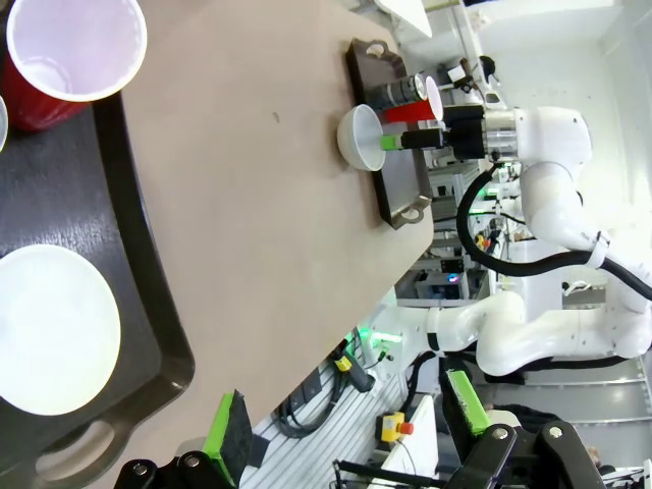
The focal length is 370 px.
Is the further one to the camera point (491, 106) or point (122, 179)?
point (491, 106)

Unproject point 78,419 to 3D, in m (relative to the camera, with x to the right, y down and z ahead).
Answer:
(-0.205, 0.141, 0.236)

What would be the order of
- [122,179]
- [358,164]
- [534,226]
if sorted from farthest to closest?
[358,164], [534,226], [122,179]

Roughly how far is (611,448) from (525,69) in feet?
14.376

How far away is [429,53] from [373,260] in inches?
161.96

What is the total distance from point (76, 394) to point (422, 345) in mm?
831

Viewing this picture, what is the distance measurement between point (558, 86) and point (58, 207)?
5078mm

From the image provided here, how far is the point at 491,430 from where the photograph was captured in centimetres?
8.5

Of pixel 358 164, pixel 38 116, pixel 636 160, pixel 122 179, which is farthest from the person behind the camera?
pixel 636 160

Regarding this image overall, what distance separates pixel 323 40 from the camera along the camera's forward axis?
0.580m

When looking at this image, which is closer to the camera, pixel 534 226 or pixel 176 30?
pixel 176 30

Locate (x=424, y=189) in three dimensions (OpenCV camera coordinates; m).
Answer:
(0.253, -0.154, 0.917)

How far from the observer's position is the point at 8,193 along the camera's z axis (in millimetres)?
202

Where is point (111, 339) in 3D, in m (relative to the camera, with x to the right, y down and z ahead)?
(-0.153, 0.064, 0.228)

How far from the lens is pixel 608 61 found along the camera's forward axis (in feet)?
10.589

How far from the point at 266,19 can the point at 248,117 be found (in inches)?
6.79

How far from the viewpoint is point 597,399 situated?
9.036ft

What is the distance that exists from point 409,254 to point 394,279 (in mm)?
100

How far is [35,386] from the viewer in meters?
0.172

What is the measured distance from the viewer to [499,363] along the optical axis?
0.712m

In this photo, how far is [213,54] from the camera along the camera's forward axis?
0.380 meters

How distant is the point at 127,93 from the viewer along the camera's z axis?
0.292 m

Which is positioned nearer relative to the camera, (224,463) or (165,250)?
(224,463)
